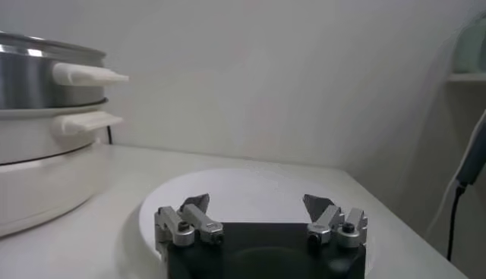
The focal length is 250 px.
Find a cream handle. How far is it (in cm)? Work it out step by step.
Position in the image: (73, 75)
Opposite edges: (89, 86), (90, 66)
Size in the image = sqrt((90 - 89)^2 + (86 - 66)^2) = 20 px
Actual size: about 2.4 cm
Distance from the camera = focal length * actual size / size in the image = 250 * 2.4 / 20 = 30.0 cm
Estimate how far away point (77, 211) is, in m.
0.34
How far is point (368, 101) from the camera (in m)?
0.63
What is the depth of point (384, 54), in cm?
60.7
